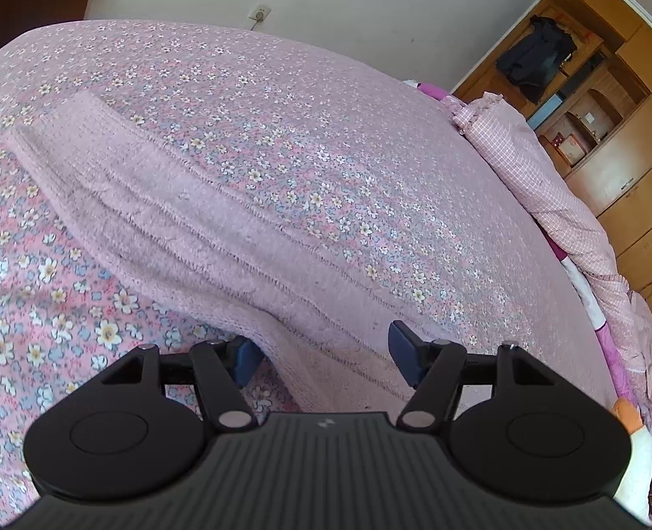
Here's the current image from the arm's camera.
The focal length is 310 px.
What's the distance from my viewpoint to the spot at pixel (x=169, y=44) (centimeters)?
27.1

whether the spot at pixel (x=241, y=180) is farther from the viewer than the bunched pink checked quilt at (x=548, y=193)
no

Using depth, how far is the spot at pixel (x=142, y=151) from the bunched pink checked quilt at (x=548, y=193) (centimeters)?
99.5

I want to know how far the spot at pixel (x=554, y=197) is from the camera. Answer in centimeters.
75.1

camera to the spot at pixel (x=373, y=422) distance pls
Answer in centimeters.
6.0

How far off is the spot at pixel (x=523, y=32) from the spot at pixel (x=169, y=44) (centimeters)?
348.9

Can you estimate how far the spot at pixel (x=241, y=180) is from the spot at pixel (x=554, y=197) (centimeters)?
93.8

